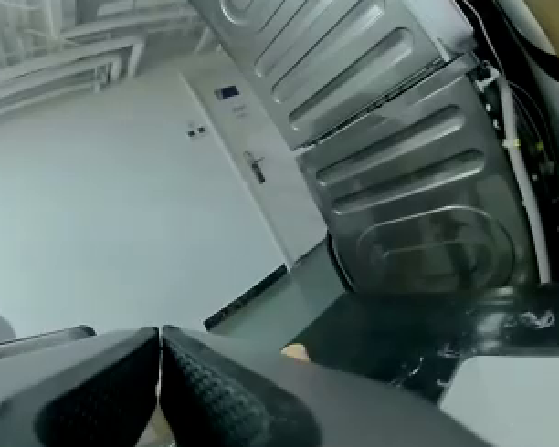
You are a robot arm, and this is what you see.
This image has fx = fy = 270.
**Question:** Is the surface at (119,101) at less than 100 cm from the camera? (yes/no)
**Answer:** no

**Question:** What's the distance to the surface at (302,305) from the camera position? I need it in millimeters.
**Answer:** 2633 mm

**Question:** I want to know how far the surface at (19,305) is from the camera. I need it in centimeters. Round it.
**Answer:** 124 cm

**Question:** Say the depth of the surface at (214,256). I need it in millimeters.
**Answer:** 2168 mm

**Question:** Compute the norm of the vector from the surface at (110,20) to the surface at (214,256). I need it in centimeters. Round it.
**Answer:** 193 cm

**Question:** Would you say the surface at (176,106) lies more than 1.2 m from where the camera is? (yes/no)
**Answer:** yes

